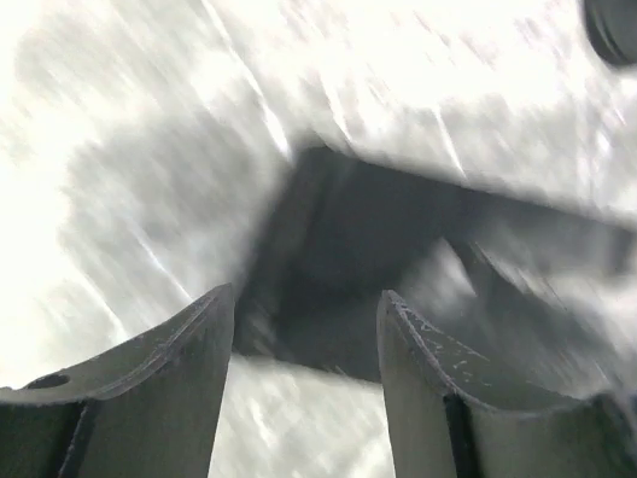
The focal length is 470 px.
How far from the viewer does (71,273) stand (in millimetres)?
226

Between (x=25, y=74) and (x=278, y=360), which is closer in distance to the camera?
(x=25, y=74)

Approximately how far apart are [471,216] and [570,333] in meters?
0.145

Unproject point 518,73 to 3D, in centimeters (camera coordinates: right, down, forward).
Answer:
(14.4, -12.0, 33.8)

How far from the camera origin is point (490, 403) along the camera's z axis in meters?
0.064

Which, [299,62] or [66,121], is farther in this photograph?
[299,62]

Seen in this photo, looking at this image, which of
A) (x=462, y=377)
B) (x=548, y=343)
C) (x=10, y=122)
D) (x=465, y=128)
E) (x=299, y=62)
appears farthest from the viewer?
(x=548, y=343)

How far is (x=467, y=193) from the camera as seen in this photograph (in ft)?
1.068

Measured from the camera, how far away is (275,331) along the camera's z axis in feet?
0.894

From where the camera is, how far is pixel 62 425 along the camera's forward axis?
0.053 meters

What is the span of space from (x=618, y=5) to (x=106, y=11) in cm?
36.4

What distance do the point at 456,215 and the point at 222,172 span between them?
0.534 ft

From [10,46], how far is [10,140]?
0.041 meters

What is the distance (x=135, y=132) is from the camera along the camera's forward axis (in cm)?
23.3

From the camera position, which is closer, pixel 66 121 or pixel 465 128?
pixel 66 121

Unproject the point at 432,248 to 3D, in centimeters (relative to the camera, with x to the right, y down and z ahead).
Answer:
(7.6, 0.6, 31.6)

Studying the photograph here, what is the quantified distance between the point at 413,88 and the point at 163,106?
0.155m

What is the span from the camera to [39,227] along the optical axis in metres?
0.219

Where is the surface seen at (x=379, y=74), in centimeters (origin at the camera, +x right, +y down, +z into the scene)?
(3.7, -10.1, 28.9)

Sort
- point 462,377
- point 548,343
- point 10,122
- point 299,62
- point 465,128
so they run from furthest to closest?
point 548,343, point 465,128, point 299,62, point 10,122, point 462,377

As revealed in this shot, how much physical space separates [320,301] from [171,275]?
0.288ft

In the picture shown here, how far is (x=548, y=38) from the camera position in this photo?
1.142 ft

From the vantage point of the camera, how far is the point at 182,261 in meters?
0.247
